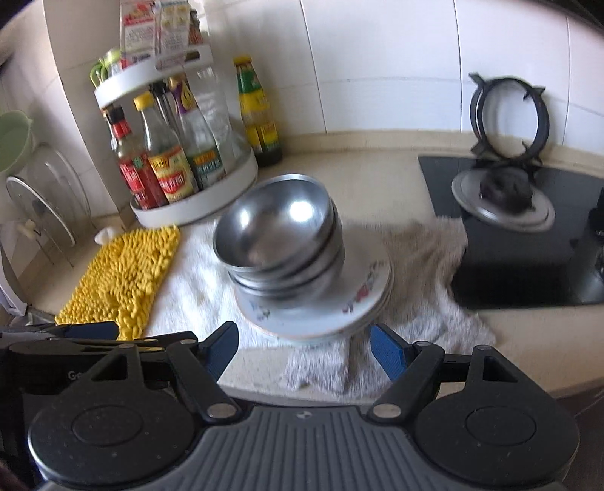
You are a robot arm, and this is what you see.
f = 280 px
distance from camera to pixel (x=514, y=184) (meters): 0.364
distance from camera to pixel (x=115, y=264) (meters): 0.441
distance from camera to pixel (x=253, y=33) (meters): 0.468
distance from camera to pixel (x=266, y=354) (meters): 0.279
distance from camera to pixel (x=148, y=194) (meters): 0.451
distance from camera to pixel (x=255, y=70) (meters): 0.533
